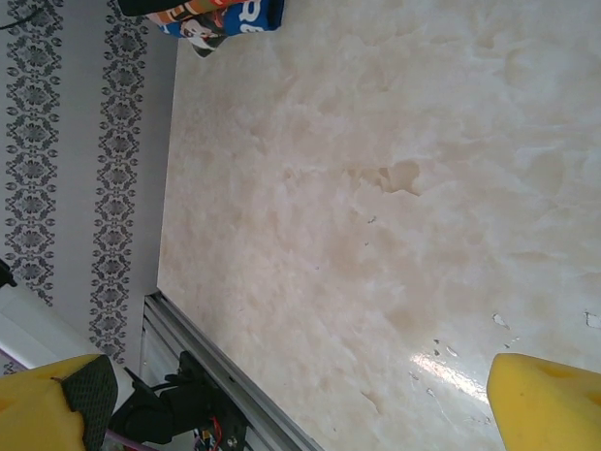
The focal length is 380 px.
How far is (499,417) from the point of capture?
3.53 inches

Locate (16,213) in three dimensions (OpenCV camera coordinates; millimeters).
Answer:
(-471, -19, 626)

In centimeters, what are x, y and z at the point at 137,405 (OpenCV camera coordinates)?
(-20.2, 22.3, 46.4)

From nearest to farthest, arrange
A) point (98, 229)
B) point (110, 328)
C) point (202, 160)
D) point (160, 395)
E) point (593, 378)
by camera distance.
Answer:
point (593, 378), point (160, 395), point (202, 160), point (98, 229), point (110, 328)

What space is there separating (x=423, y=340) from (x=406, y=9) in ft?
0.86

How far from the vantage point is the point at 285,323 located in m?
0.42

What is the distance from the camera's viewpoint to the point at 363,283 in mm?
336

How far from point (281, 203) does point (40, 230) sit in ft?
1.58

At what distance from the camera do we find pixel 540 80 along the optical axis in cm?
23.0

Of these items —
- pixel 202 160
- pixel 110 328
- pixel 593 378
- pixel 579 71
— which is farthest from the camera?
pixel 110 328

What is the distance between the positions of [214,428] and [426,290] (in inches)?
15.82

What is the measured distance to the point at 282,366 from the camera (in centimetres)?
42.8

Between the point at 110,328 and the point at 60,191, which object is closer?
the point at 60,191

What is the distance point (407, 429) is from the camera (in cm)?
30.0

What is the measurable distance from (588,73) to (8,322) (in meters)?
0.52

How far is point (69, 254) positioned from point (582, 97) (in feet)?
2.49

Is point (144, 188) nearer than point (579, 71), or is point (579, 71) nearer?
point (579, 71)

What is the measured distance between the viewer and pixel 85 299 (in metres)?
0.72

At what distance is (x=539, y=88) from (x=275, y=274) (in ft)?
1.00

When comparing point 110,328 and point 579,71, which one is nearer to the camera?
point 579,71

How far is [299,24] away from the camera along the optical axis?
1.341ft

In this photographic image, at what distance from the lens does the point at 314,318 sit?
0.39 metres

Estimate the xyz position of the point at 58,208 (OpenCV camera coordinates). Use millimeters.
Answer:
(-424, -30, 662)
